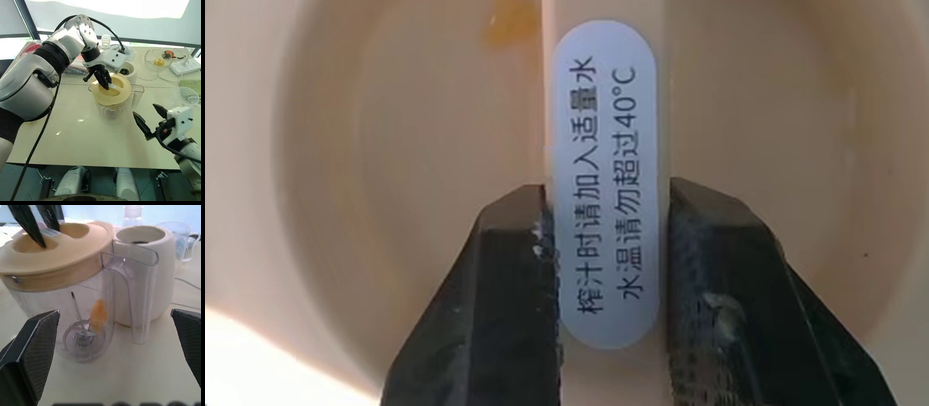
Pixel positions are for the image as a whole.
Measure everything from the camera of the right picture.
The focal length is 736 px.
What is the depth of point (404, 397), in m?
0.064
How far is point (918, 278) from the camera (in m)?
0.098
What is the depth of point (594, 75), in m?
0.088
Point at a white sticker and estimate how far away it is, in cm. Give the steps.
Location: (607, 181)
Endpoints: (603, 20), (608, 347)
Size in pixels = sqrt((608 - 603)^2 + (347 - 20)^2) = 327 px
Physical size ≈ 4.0 cm
Depth = focal length * physical size / size in pixels = 736 * 4.0 / 327 = 9.0 cm
